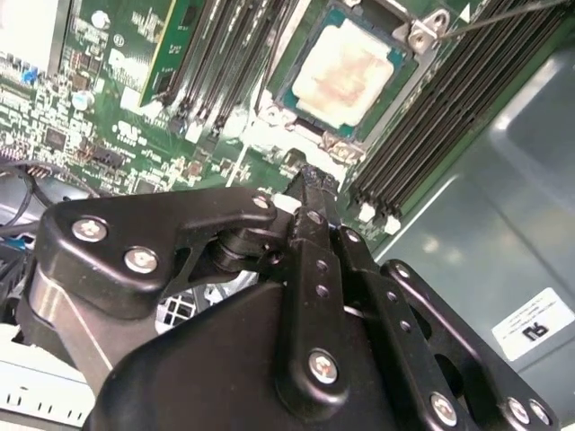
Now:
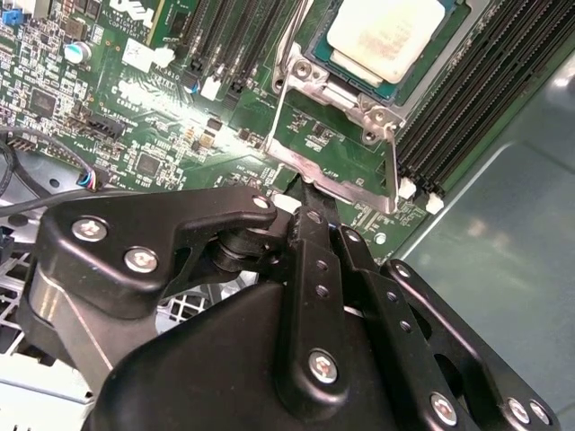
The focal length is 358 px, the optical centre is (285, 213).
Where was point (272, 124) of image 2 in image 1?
[250, 156]
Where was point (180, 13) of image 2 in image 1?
[165, 77]
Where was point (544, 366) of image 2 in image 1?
hidden
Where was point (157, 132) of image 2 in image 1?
[152, 162]
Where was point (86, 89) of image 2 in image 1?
[91, 127]
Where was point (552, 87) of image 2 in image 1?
[495, 128]
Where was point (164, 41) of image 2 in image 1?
[153, 98]
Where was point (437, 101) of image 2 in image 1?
[393, 138]
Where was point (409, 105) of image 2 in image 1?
[368, 141]
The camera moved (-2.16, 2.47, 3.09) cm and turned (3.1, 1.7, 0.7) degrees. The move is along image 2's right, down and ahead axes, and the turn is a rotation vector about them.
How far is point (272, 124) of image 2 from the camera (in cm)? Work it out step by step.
Match in image 1: (250, 156)
Lens distortion: small
Corrected for the turn = (250, 156) rotated by (-3.1, -1.7, -0.7) degrees = (239, 176)
Disparity in y = 176 - 124 = 52 px
Pixels from centre = 176 - 213 = -37 px
Depth = (focal length * move down - pixels from centre * move ahead) / disparity = (358 * 2.47 - (-37) * 3.09) / 52 = (884.26 - (-114.33)) / 52 = 998.59 / 52 = 19.2 cm
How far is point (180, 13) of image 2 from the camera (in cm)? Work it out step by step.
Match in image 1: (165, 77)
Lens distortion: small
Corrected for the turn = (165, 77) rotated by (-3.1, -1.7, -0.7) degrees = (154, 99)
Disparity in y = 99 - 13 = 86 px
Pixels from centre = 99 - 213 = -114 px
Depth = (focal length * move down - pixels from centre * move ahead) / disparity = (358 * 2.47 - (-114) * 3.09) / 86 = (884.26 - (-352.26)) / 86 = 1236.52 / 86 = 14.4 cm
